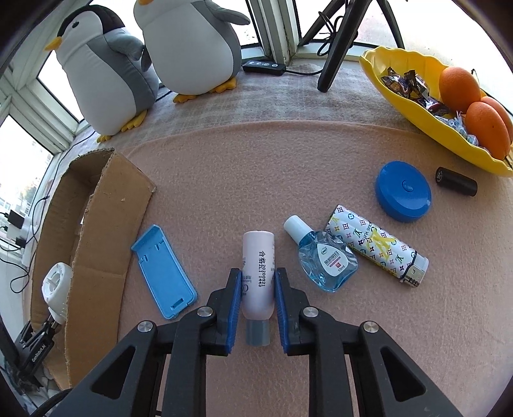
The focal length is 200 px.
- Which side of the image centre is crowded by the patterned lighter at (375,245), right or left?
= right
- If the round case at (404,191) were slid sideways to the farther side edge of the photo, which edge would it reach, right or left?
= left
- Knock the patterned lighter at (375,245) into the tube at (258,273): which way does the tube at (258,273) go on camera, right or left?
= left
